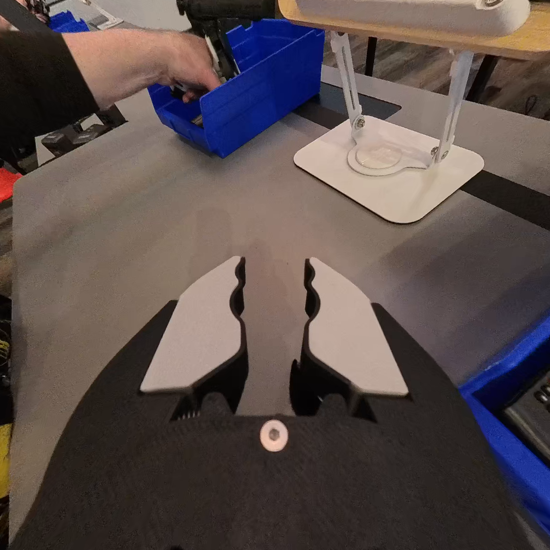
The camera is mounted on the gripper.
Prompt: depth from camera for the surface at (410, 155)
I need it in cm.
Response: 32.5

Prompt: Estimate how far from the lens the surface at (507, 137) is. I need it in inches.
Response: 12.6

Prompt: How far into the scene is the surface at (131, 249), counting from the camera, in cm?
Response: 34.9

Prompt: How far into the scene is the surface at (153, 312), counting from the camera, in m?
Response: 0.282

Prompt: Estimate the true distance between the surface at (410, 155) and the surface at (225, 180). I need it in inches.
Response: 11.2

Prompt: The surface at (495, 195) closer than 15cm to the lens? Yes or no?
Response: no

